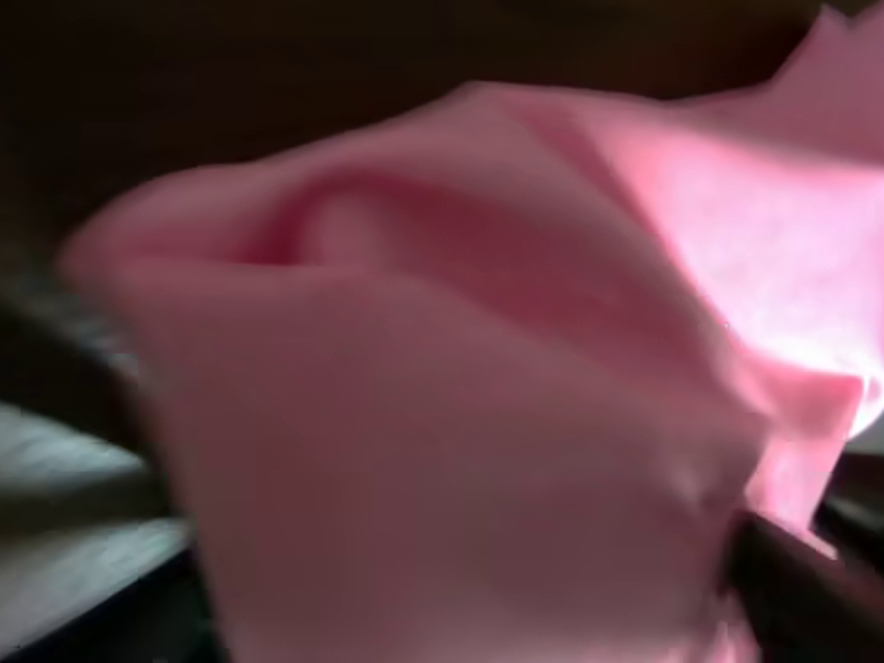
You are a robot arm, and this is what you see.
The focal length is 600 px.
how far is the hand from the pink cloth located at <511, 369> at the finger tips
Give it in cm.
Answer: Roughly 2.8 centimetres
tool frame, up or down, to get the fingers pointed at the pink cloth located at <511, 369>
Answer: Up
